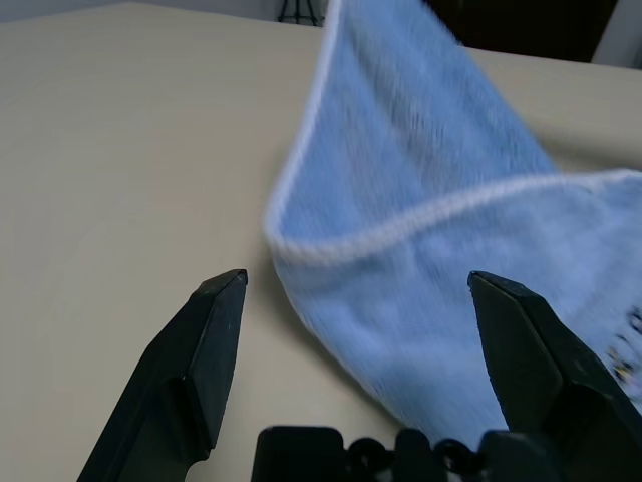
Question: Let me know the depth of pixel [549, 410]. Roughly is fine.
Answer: About 8 cm.

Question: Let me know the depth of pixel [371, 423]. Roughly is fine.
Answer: About 19 cm.

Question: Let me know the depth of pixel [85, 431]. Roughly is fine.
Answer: About 18 cm.

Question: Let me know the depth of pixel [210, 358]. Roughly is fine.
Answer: About 9 cm.

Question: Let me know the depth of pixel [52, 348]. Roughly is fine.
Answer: About 21 cm.

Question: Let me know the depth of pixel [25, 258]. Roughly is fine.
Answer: About 26 cm.

